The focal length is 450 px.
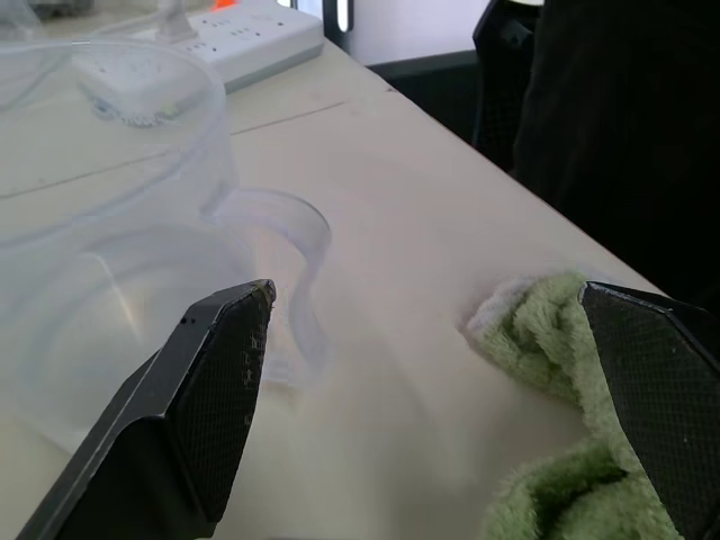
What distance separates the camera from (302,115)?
1.033 ft

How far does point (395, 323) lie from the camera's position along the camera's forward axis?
0.18 metres

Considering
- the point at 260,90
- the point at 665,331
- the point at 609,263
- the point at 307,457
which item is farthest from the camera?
the point at 260,90

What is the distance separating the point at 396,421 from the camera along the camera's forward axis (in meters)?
0.16

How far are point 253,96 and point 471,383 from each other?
26.6cm

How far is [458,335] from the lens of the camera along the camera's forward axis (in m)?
0.18

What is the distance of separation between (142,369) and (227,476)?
23 millimetres

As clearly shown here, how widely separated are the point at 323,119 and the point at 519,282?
0.20m

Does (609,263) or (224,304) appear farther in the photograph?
(609,263)

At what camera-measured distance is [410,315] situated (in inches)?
7.38

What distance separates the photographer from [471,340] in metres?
0.18

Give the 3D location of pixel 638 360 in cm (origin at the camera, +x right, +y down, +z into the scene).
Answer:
(5.0, 1.6, 7.8)

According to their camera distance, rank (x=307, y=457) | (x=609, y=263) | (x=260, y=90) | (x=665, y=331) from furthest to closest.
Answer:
(x=260, y=90)
(x=609, y=263)
(x=307, y=457)
(x=665, y=331)

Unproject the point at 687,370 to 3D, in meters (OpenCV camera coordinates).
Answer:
(0.049, 0.015, 0.066)

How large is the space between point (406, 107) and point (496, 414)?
24.3 cm

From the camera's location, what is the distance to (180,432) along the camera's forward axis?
0.06 metres

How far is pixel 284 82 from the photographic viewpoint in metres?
0.35

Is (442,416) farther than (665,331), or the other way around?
(442,416)

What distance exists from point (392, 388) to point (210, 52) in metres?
0.29

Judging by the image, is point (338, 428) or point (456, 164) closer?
point (338, 428)

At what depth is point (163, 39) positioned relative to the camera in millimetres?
334

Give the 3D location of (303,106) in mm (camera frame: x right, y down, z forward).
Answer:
(-38, -120, 324)

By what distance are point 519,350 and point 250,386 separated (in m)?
0.11
